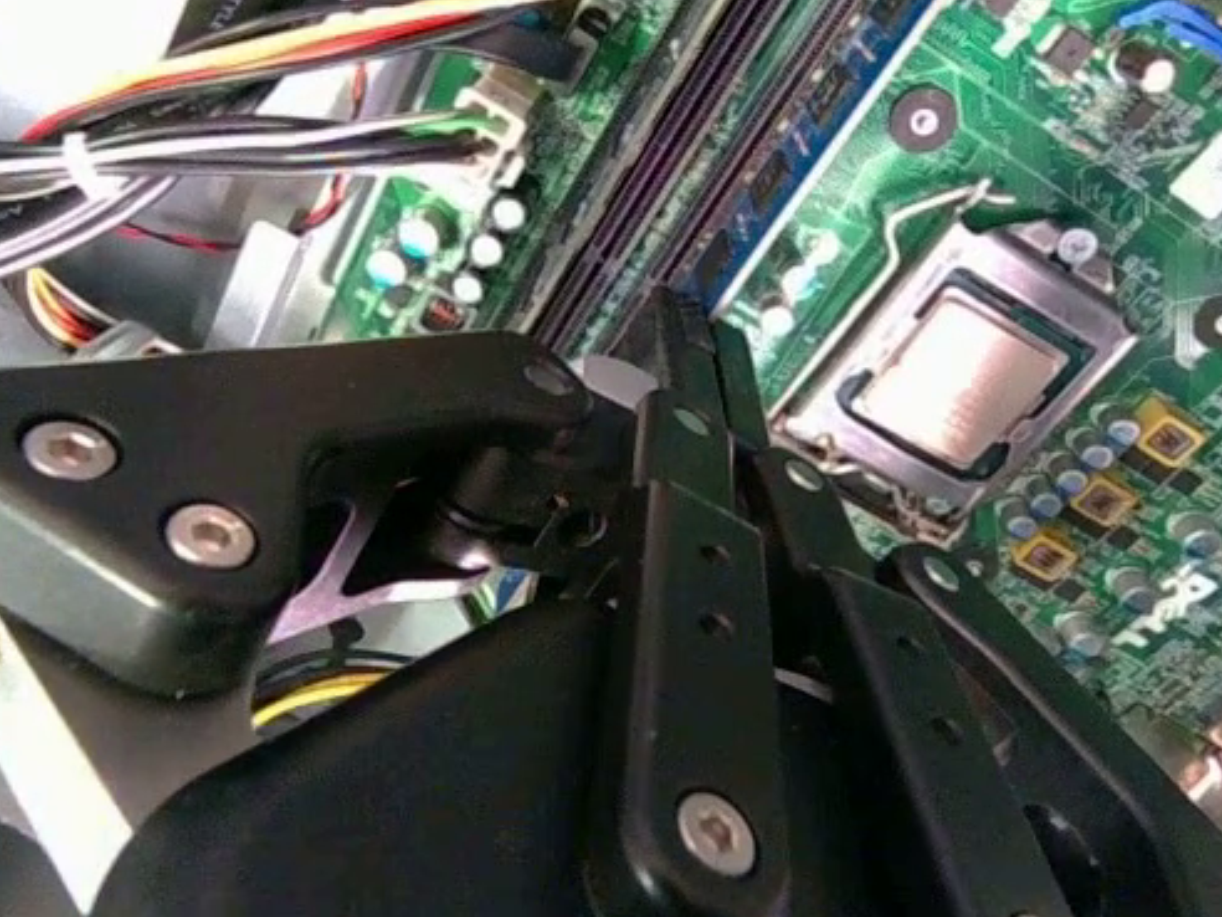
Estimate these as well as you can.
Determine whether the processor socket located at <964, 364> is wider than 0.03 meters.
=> yep
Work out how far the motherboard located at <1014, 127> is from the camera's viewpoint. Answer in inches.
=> 6.9
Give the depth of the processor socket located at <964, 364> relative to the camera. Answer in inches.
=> 7.7
